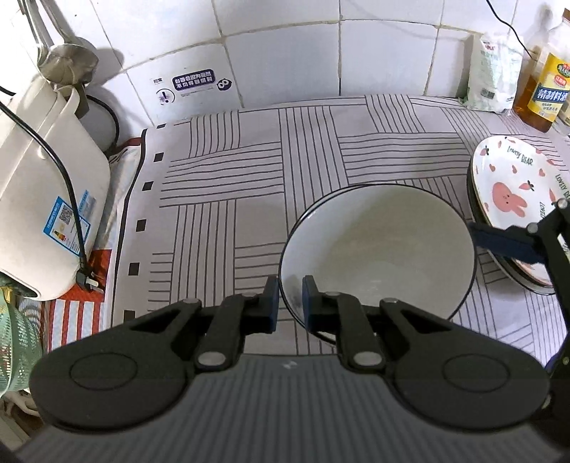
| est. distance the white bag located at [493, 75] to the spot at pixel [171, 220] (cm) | 50.3 |
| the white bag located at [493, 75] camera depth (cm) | 26.4 |
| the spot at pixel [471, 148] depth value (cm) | 29.9 |
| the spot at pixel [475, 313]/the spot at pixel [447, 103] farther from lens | spot at pixel [447, 103] |
